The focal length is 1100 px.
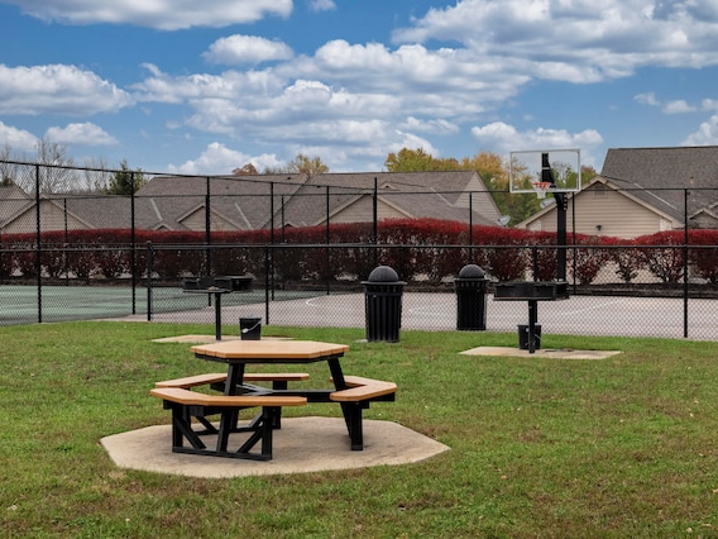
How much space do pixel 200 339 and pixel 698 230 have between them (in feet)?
62.7

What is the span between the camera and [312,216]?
4736cm

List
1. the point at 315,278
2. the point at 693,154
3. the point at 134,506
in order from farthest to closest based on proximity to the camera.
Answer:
1. the point at 693,154
2. the point at 315,278
3. the point at 134,506

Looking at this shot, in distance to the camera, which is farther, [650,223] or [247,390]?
[650,223]

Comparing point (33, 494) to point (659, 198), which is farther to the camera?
point (659, 198)

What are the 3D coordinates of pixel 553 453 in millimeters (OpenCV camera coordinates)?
(1417, 1343, 8011)

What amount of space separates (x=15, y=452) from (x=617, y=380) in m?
6.53

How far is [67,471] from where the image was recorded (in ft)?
24.7

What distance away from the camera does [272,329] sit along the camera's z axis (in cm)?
1870

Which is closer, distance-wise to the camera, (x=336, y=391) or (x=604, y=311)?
(x=336, y=391)

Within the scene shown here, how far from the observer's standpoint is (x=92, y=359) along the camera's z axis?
13.7 m

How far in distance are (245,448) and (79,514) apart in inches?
69.5

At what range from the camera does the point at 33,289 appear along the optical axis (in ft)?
120

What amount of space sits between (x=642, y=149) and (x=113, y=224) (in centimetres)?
2403

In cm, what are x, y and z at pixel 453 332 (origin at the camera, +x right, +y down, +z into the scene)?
(154, 102, 1796)

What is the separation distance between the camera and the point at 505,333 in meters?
17.9

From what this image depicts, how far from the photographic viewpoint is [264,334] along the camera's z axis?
17749 mm

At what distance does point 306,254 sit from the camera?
1329 inches

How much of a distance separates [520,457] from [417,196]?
1571 inches

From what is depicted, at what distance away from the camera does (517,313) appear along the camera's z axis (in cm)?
2364

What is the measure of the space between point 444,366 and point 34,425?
5.41 meters

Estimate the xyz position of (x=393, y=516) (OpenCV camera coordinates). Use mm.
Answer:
(202, 1436, 6385)

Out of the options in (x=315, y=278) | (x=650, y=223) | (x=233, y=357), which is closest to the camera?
(x=233, y=357)
